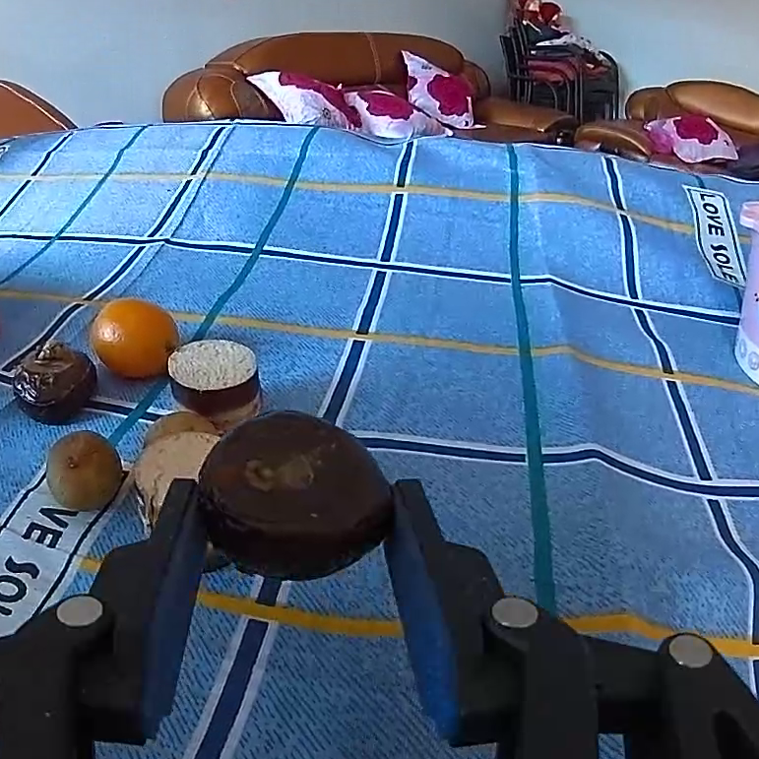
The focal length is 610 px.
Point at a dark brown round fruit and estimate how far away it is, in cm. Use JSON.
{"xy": [296, 498], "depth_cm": 10.9}
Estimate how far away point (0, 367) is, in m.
0.27
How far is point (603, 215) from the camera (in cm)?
35.2
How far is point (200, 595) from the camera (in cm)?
16.3
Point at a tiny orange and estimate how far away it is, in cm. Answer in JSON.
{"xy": [133, 334], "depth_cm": 25.3}
